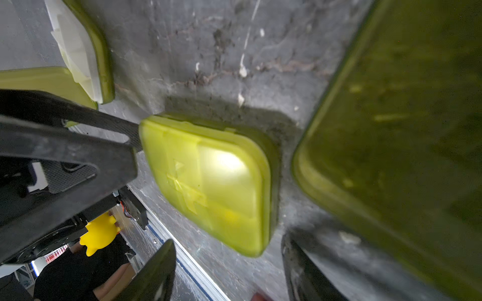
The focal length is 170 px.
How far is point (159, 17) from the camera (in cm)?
9.5
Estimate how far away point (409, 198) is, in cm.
5.6
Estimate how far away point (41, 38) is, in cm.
26.3
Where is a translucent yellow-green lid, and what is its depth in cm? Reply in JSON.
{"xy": [211, 169], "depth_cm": 8.3}
